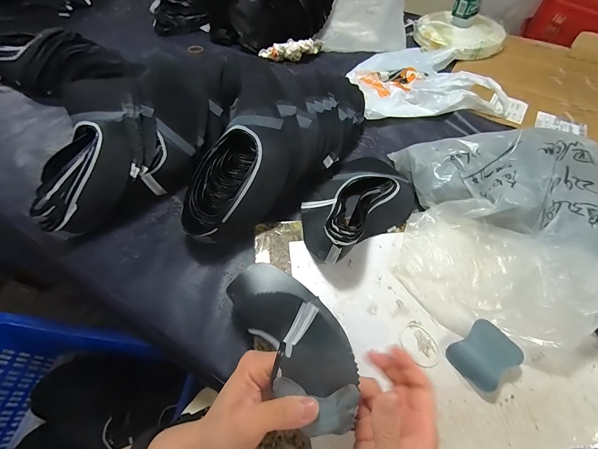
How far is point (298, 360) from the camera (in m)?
0.28
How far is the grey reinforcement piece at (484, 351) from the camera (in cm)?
34.7
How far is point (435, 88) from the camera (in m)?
0.65
